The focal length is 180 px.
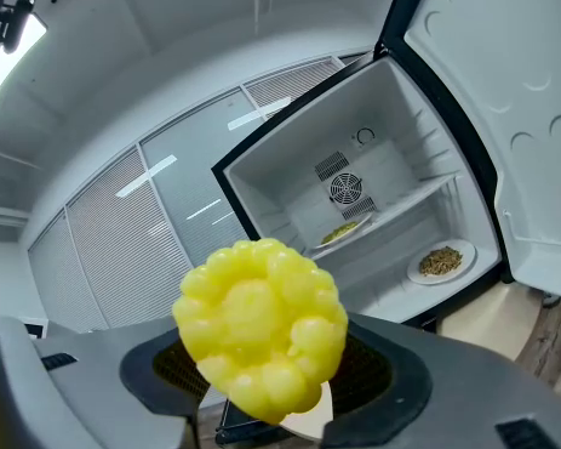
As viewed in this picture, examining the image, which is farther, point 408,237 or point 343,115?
point 408,237

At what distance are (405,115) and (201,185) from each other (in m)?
1.362

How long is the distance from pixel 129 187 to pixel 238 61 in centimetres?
162.1

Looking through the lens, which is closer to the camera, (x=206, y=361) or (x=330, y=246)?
(x=206, y=361)

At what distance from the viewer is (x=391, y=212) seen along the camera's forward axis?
30.6cm

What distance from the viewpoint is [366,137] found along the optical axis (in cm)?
42.6

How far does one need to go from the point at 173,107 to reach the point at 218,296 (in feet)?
6.439

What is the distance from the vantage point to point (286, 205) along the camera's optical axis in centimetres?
50.4

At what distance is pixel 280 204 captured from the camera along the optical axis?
0.496 metres

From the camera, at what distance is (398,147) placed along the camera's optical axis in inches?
15.39

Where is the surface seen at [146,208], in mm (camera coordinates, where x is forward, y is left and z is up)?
(1299, 1113, 134)

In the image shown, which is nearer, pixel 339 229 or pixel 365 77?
pixel 365 77

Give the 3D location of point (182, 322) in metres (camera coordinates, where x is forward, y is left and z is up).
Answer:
(0.066, 0.041, -0.042)

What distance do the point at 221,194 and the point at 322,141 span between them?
3.497 feet

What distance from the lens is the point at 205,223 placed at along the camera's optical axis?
51.85 inches

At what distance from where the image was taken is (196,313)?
0.220 feet

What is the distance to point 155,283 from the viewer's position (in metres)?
1.257
